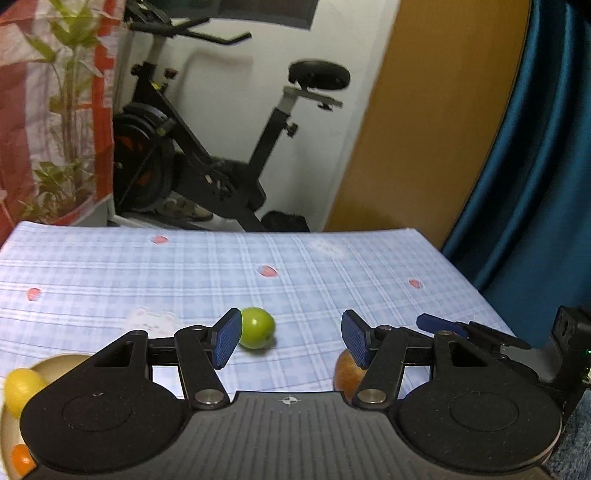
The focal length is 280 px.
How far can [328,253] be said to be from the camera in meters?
0.454

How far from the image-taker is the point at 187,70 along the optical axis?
103.3 cm

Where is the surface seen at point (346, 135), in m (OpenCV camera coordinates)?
(0.234, -0.495, 1.139)

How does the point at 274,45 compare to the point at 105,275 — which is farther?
the point at 274,45

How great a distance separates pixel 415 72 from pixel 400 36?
0.293 feet

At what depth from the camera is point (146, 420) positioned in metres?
0.046

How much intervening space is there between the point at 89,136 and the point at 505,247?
1.293m

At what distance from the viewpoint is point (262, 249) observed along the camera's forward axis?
0.420 m

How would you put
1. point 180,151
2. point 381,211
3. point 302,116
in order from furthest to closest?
1. point 302,116
2. point 180,151
3. point 381,211

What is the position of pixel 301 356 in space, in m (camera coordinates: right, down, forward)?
(0.009, 0.116, 0.279)

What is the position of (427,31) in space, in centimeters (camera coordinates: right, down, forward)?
(28.9, -46.3, 40.4)

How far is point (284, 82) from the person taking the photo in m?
1.036

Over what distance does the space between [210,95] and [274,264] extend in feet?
3.497

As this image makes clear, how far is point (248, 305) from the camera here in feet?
1.053

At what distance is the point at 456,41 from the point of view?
1.304 ft

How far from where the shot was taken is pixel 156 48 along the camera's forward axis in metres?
0.749

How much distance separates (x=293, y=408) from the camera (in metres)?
0.055

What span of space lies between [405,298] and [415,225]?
33.1 centimetres

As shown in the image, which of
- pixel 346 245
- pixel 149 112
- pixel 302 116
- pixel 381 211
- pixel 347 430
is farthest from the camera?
pixel 302 116

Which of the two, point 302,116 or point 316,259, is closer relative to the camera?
point 316,259

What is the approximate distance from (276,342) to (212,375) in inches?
9.00

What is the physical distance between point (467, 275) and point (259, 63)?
3.682 feet

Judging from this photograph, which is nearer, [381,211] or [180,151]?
[381,211]
